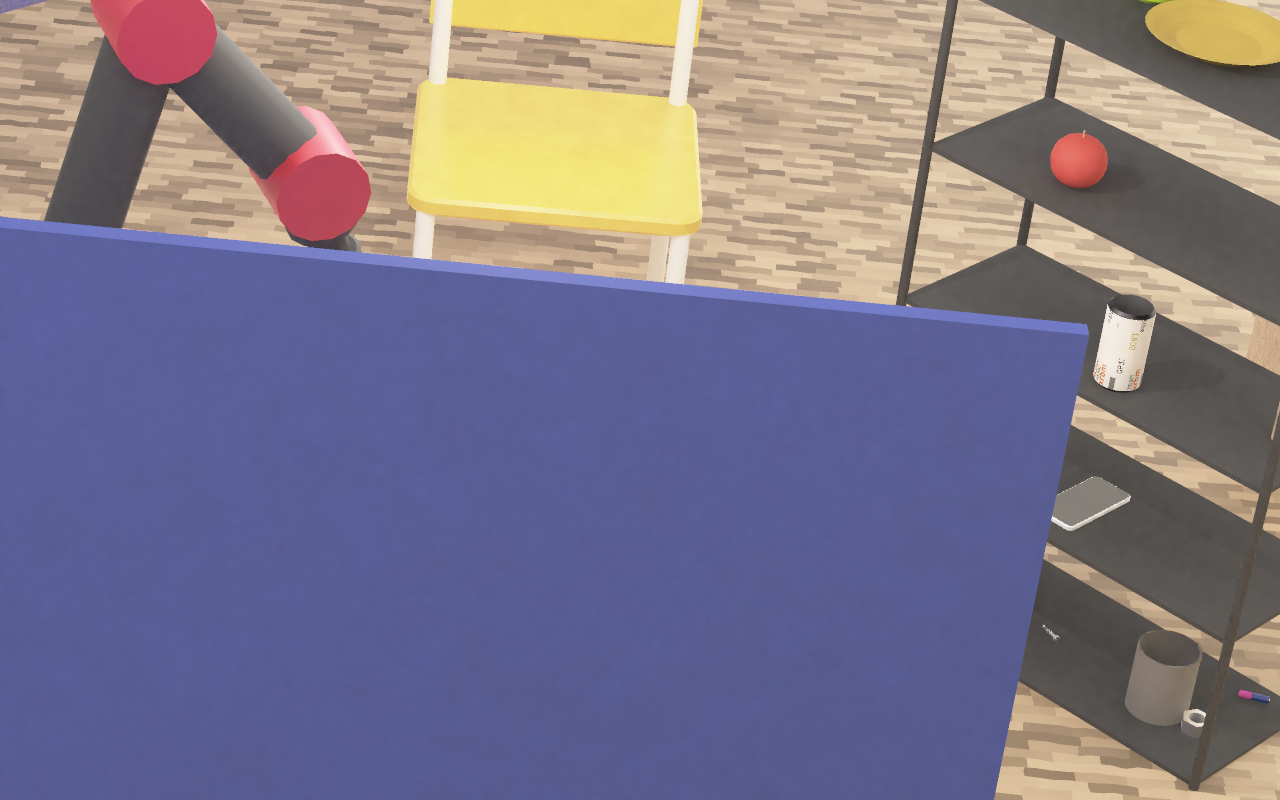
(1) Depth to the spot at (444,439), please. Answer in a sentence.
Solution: Measured from the camera, the spot at (444,439) is 3.05 metres away.
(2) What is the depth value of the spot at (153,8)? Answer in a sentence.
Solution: From the lens, the spot at (153,8) is about 3.26 metres away.
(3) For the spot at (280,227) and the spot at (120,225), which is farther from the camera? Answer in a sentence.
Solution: Comparing the spot at (280,227) with the spot at (120,225), the object at greater depth is the spot at (280,227).
